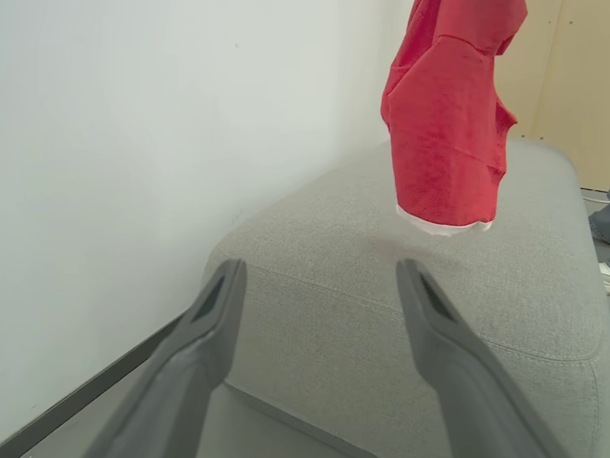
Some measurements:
Camera distance of the seat @ (336, 289)?
I'd say 18.8 inches.

Find the distance between pixel (216, 165) and the camera.
About 34.4 inches.

between pixel (566, 363) and pixel (356, 337) which is further from camera
My answer is pixel (356, 337).

depth from camera for pixel (475, 88)
It's about 13.0 inches away.

